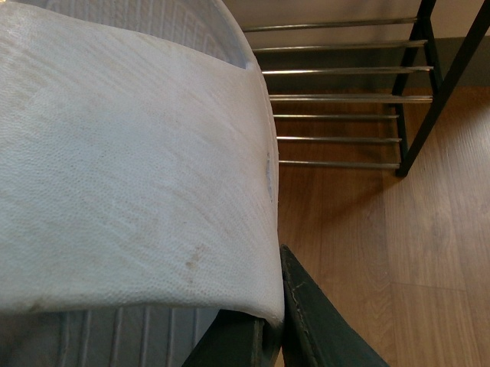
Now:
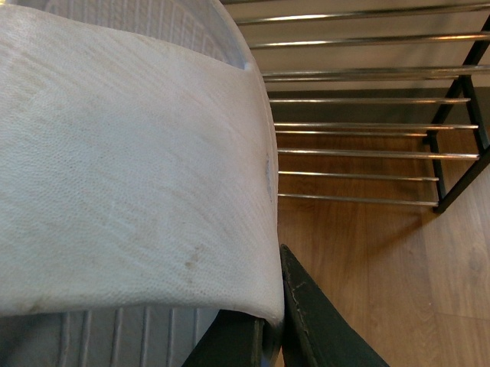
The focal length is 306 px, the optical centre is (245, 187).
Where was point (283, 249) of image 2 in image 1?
on the gripper
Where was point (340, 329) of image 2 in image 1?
on the gripper
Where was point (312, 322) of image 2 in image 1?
on the gripper
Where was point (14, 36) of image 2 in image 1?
moved
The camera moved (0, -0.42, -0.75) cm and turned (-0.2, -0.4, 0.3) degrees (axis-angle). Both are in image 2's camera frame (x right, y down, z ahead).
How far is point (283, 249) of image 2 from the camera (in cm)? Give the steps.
Same point in image 1: it moves with the camera, so can't triangulate
Depth by eye ≈ 8.5 cm
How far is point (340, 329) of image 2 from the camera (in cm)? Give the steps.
Same point in image 1: it moves with the camera, so can't triangulate
Depth by eye ≈ 6.4 cm
